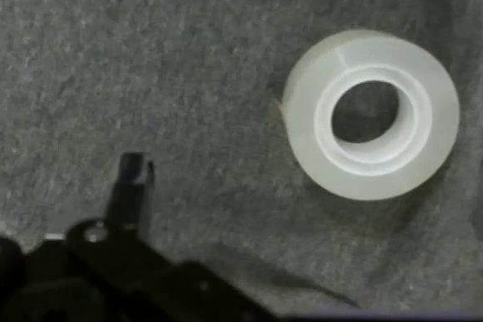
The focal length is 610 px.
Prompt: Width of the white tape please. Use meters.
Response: 0.058 m.

